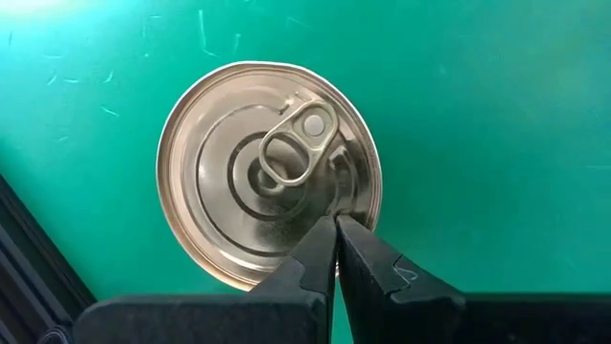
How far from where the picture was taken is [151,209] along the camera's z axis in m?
0.169

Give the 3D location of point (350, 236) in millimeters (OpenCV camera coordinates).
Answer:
(12, 17, 86)

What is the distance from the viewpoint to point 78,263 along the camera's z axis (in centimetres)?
18.7

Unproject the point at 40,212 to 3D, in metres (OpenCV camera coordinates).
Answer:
(-0.164, 0.023, 0.187)

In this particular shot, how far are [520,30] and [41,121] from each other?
246 millimetres

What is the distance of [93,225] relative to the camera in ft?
0.591

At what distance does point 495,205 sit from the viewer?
5.18 inches

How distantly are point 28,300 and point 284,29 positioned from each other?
0.209 metres

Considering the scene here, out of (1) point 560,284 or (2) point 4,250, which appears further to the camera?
(2) point 4,250

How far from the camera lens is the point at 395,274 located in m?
0.064

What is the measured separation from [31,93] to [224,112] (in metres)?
0.138

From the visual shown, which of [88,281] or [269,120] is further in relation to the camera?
[88,281]

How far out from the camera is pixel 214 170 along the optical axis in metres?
0.124

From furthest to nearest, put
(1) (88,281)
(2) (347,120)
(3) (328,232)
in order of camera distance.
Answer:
(1) (88,281), (2) (347,120), (3) (328,232)

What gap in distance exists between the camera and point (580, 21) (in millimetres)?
116

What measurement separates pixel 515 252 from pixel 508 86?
0.070m

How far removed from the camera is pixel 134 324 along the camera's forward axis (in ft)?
0.116

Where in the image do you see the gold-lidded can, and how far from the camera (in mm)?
(269, 172), 117 mm
